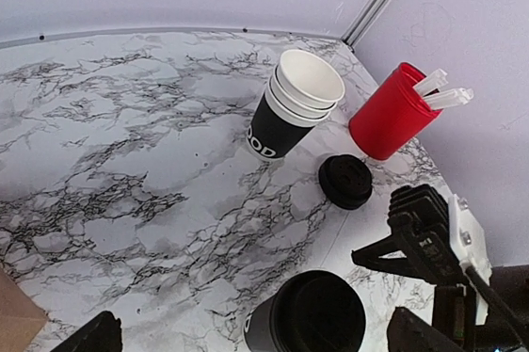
If the gripper's fingertips can travel only 30 cm, is the black lid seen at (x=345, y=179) out of reach?
Answer: yes
Which sideways direction, as seen in the image, moves the gripper toward the small black paper cup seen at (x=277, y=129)?
Answer: right
Would going 60 cm forward leave the gripper's fingertips short of the small black paper cup?
Answer: no
